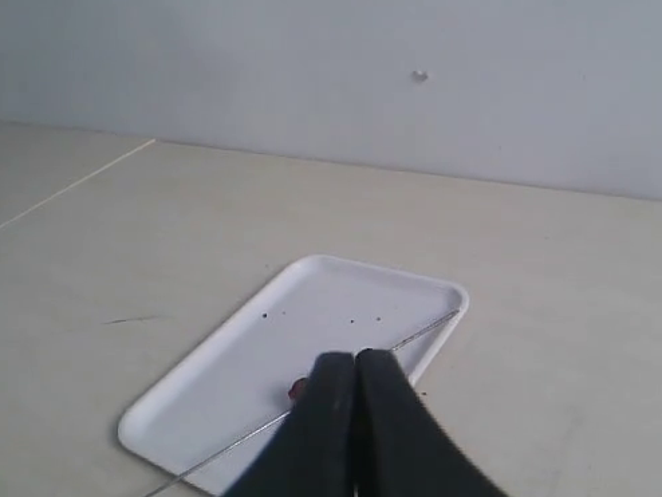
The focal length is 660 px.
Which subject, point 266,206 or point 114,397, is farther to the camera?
point 266,206

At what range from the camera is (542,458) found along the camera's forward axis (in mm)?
434

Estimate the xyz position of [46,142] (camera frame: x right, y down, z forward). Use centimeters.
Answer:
(-49.8, -18.6, 117.2)

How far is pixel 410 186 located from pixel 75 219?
444 millimetres

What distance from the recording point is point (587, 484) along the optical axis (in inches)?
16.20

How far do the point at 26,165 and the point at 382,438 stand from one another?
1.134 meters

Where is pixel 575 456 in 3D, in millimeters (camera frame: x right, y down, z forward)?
(157, 133, 430)

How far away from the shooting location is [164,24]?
3.079 feet

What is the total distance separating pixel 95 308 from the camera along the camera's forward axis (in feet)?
2.270

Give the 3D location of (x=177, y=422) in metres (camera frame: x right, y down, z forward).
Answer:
(-0.118, 0.134, 0.524)

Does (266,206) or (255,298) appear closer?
(255,298)

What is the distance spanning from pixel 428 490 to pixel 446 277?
0.550 meters

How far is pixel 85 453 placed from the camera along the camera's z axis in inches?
20.46

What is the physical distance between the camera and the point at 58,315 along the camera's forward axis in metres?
0.693

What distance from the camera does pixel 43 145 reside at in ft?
3.809

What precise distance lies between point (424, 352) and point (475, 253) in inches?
5.80

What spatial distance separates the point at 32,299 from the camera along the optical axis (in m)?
0.731

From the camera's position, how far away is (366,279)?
0.634m

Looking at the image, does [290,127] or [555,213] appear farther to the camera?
[290,127]

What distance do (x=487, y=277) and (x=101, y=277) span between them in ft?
1.378

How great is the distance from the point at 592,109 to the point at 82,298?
21.92 inches

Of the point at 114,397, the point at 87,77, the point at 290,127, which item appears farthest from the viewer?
the point at 87,77

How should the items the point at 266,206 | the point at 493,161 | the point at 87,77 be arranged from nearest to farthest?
the point at 493,161, the point at 266,206, the point at 87,77
